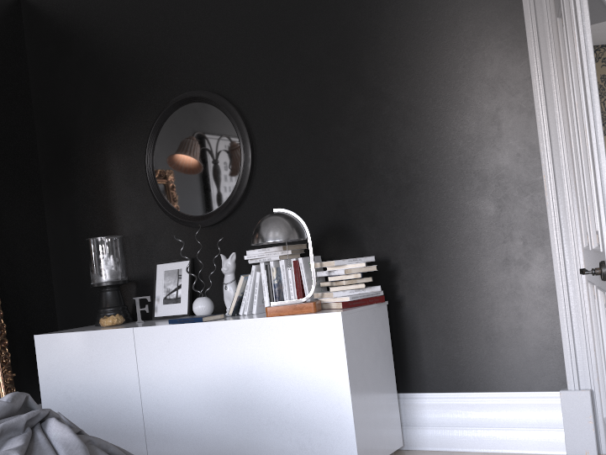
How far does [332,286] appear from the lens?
166 inches

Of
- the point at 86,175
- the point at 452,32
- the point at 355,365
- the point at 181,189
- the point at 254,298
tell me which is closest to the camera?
the point at 355,365

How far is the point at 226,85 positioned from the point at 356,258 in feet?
5.24

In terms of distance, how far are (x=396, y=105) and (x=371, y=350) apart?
1421mm

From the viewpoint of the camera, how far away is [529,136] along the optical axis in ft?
13.0

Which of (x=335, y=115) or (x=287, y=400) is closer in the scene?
(x=287, y=400)

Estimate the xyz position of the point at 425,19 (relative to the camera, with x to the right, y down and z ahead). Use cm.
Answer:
(69, -117, 426)

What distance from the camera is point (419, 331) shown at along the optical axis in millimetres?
4300

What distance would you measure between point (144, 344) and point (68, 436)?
1.97 m

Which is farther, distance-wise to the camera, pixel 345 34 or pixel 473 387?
pixel 345 34

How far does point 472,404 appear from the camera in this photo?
4.12 metres

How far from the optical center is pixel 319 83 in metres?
4.62

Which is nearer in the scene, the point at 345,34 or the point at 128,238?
the point at 345,34

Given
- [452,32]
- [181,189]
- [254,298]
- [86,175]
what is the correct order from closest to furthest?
[452,32]
[254,298]
[181,189]
[86,175]

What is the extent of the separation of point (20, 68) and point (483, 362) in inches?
166

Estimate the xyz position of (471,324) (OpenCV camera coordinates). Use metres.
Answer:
(0.94, 0.54, 4.14)

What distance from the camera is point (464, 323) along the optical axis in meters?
4.16

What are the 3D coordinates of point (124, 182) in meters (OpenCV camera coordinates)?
(-1.30, -0.32, 5.49)

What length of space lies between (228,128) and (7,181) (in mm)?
1917

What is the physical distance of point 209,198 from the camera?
16.5 ft

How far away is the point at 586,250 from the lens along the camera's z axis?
143 inches

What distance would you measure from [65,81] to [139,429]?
278 centimetres

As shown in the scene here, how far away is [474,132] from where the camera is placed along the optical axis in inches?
162
